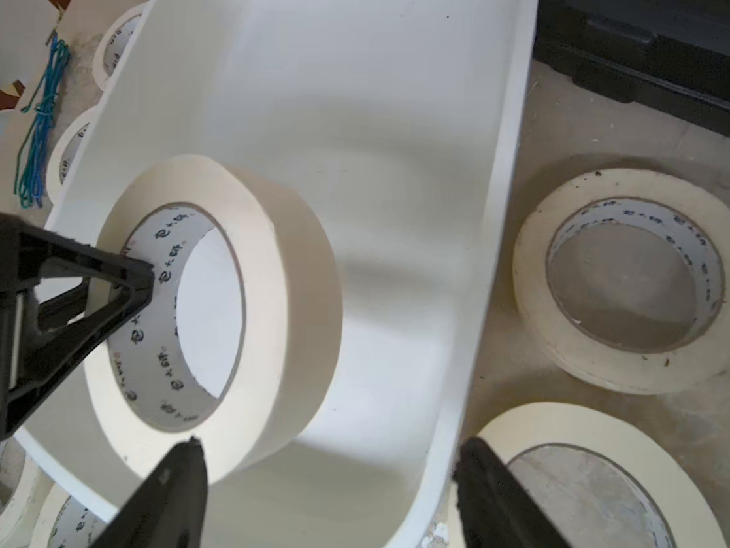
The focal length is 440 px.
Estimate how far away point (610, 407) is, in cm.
25.0
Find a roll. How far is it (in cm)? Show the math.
Location: (656, 203)
Edge pixels: (640, 170), (640, 393)
Span in pixels = 393 − 170 = 223 px
Actual span ≈ 11.4 cm
Distance from the camera = focal length × actual span / span in pixels = 440 × 11.4 / 223 = 22.5 cm
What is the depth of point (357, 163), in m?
0.362
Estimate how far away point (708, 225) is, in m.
0.232
